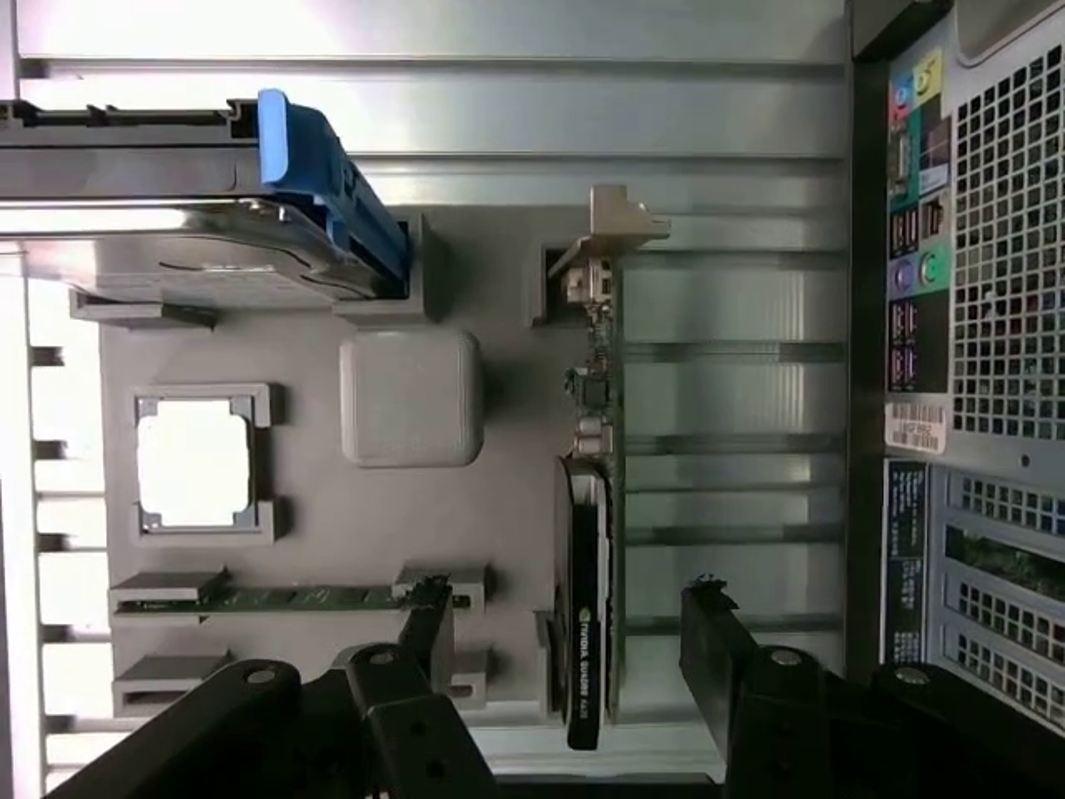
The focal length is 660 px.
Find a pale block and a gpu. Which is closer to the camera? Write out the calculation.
Pale block: at (411, 397), depth ≈ 13.3 cm
Gpu: at (588, 568), depth ≈ 20.1 cm
Depths: 13.3 < 20.1
Closer to the camera: pale block
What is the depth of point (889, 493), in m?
0.27
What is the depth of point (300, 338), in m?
0.27
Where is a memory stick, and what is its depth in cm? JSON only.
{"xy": [282, 595], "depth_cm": 26.4}
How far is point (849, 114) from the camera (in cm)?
26.2
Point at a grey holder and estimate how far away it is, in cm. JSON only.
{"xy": [317, 515], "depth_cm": 27.3}
